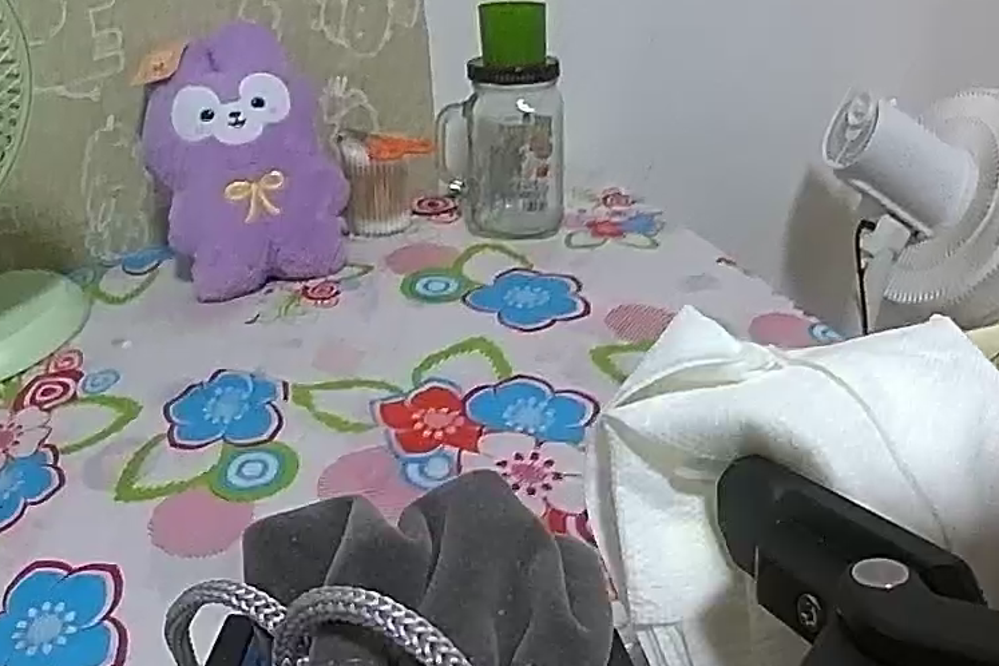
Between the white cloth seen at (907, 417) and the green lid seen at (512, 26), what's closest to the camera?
the white cloth
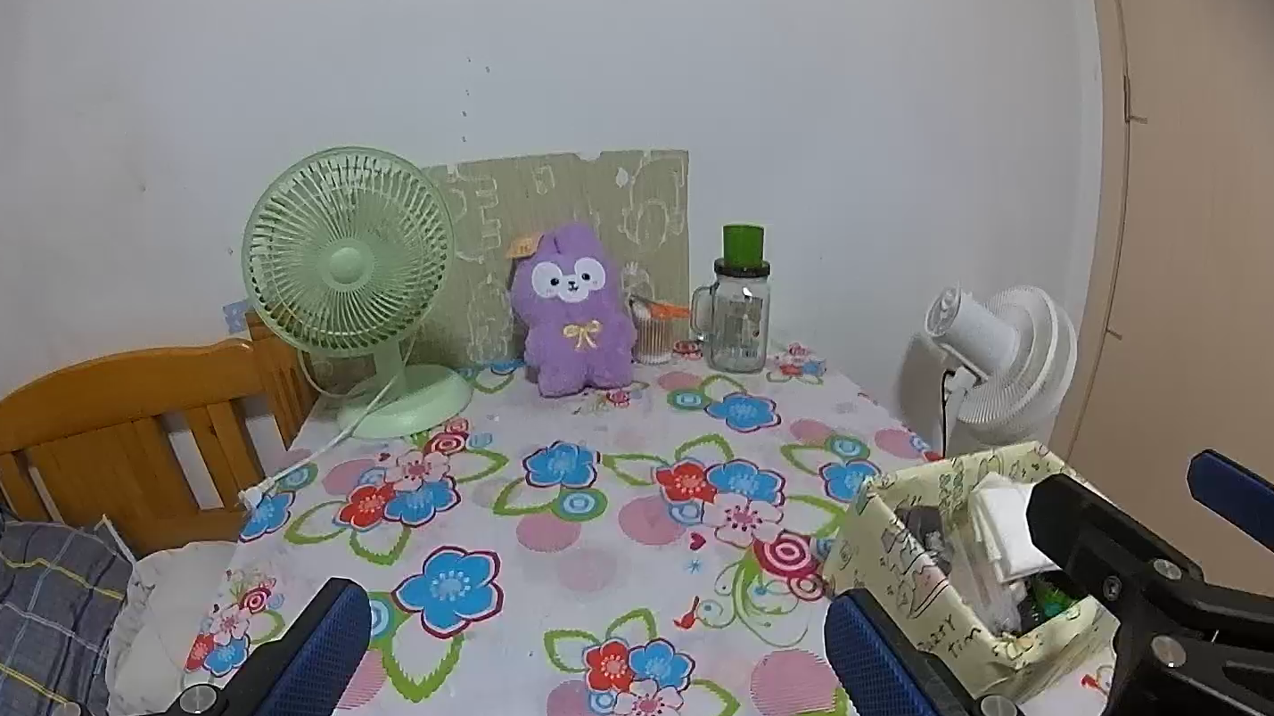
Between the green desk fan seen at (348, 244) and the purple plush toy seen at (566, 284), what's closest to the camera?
the green desk fan
